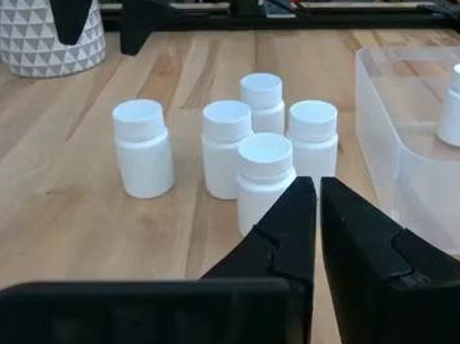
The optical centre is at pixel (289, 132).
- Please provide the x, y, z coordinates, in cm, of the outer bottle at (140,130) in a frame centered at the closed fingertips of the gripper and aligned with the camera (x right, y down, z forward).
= (-11.6, -1.8, 18.8)
